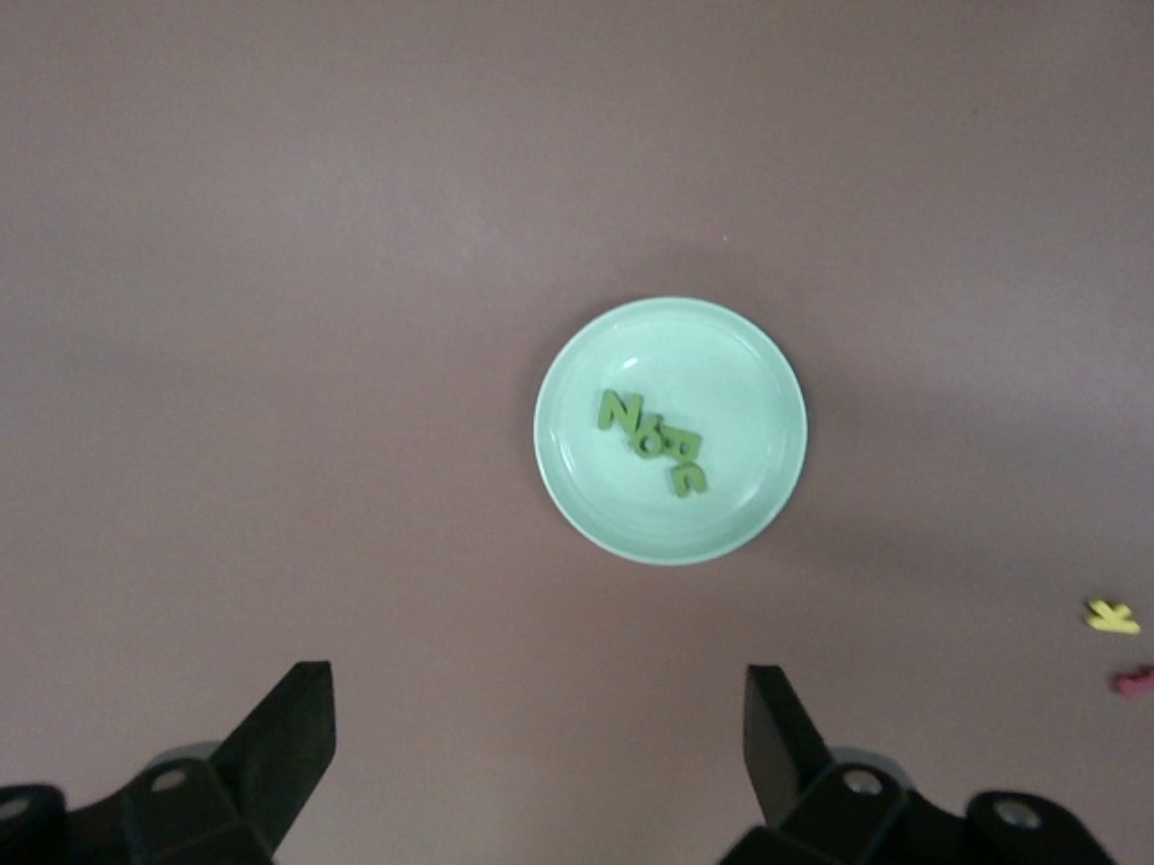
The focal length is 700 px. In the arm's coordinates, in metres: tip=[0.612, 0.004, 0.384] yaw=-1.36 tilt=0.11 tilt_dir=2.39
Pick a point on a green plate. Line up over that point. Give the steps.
Green plate: at (707, 370)
Where the gripper would land: (612, 447)
Error right in the picture ≈ 0.072 m
Error up in the picture ≈ 0.058 m
Picture right, in the arm's axes = (cos(yaw), sin(yaw)) = (cos(-1.36), sin(-1.36)) = (0.209, -0.978)
Picture up, in the arm's axes = (-sin(yaw), cos(yaw)) = (0.978, 0.209)
Move = error right · picture right + error up · picture up = 0.072 · (0.209, -0.978) + 0.058 · (0.978, 0.209) = (0.072, -0.058) m
Goal = tip + move = (0.612, 0.004) + (0.072, -0.058) = (0.684, -0.054) m
Distance to move = √(0.072² + (-0.058)²) = 0.092 m
Already lined up (within 0.02 m)? 0.092 ≥ 0.02, so no
